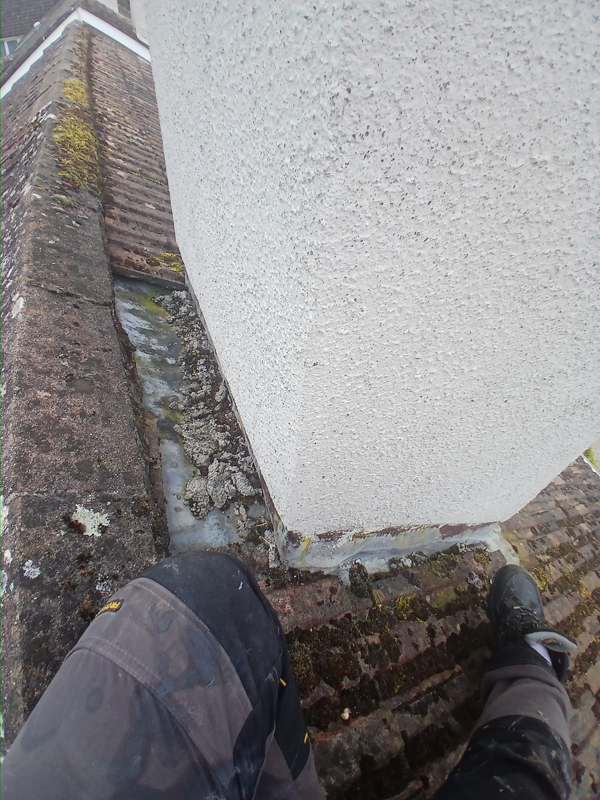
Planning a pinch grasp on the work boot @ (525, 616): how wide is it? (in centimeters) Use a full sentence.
The true width of the work boot @ (525, 616) is 13.2 centimeters.
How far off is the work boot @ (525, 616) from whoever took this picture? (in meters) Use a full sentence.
Along the camera's viewing axis, the work boot @ (525, 616) is 1.005 meters out.
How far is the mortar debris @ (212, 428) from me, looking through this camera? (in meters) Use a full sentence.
The mortar debris @ (212, 428) has a depth from the camera of 0.960 meters.
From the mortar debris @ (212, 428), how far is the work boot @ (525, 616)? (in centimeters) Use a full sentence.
The distance from the mortar debris @ (212, 428) to the work boot @ (525, 616) is 82.2 centimeters.
